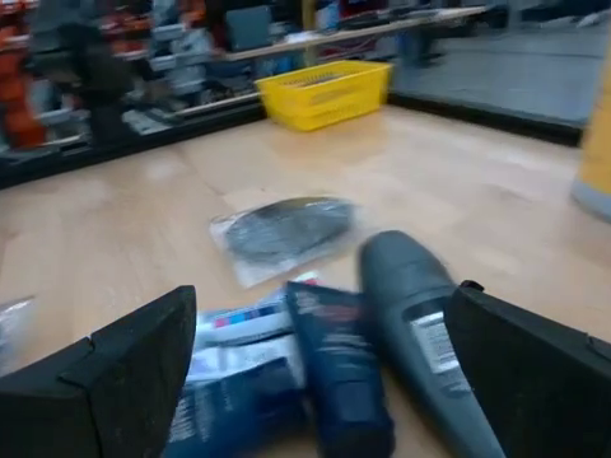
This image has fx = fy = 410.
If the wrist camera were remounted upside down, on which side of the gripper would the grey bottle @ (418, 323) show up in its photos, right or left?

Left.

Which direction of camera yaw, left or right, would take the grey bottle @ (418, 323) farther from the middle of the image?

Left.

